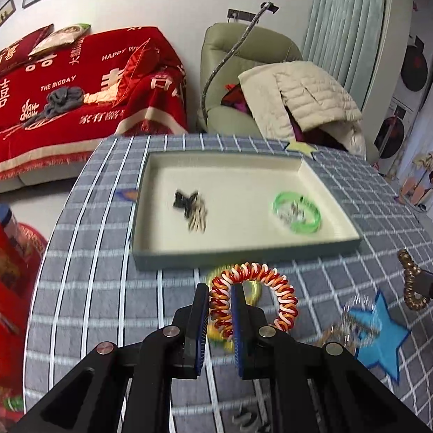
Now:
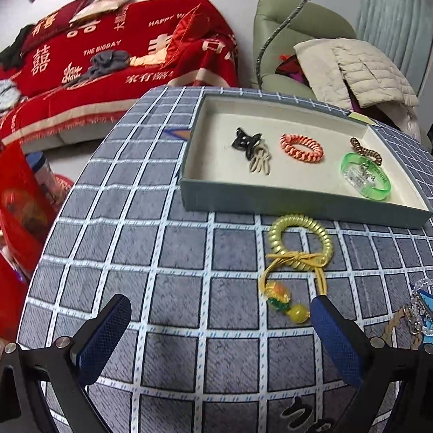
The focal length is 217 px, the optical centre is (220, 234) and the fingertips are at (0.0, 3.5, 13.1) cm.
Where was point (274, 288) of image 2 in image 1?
[211, 328]
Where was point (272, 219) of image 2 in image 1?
[208, 270]
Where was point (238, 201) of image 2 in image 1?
[179, 263]
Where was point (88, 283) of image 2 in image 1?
[73, 336]
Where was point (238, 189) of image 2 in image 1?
[177, 255]
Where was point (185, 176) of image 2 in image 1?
[134, 246]
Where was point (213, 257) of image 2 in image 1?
[163, 308]
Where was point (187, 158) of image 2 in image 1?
[135, 227]
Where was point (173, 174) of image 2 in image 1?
[126, 239]
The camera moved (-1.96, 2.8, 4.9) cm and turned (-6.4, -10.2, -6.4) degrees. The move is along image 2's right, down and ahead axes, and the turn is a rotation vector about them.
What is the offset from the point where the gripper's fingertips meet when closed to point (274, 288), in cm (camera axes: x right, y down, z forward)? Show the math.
Match in image 1: (211, 328)
Lens distortion: too large to triangulate
Depth ≈ 14.1 cm
Right of the camera ≈ 3.6 cm
Down from the camera ≈ 3.7 cm
Offset = (right, down, depth) − fingertips = (3.6, 3.7, 14.1) − (0.0, 3.5, 13.1) = (3.6, 0.2, 1.0) cm
Between the fingers? maybe
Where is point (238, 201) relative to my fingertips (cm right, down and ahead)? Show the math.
Match in image 1: (179, 263)
Lens distortion: small
With the camera's turn undone = (179, 263) rotated by (6.4, 10.2, 6.4) degrees = (217, 236)
Shift in y = 236 − 201 = 35 px
Pixels from centre = 236 − 234 = 2 px
Depth = (focal length × move down − pixels from centre × move ahead) / shift = (217 × 2.8 − 2 × 4.9) / 35 = (607.6 − 9.8) / 35 = 597.8 / 35 = 17.1 cm
Right of the camera = (x − centre x) × depth / focal length = (238 − 220) × 17.1 / 217 = 1.4 cm
Down from the camera = (y − centre y) × depth / focal length = (201 − 234) × 17.1 / 217 = -2.6 cm
Offset = (right, down, depth) − fingertips = (1.4, -2.6, 17.1) − (0.0, 3.5, 13.1) = (1.4, -6.1, 4.0) cm
Between the fingers? no
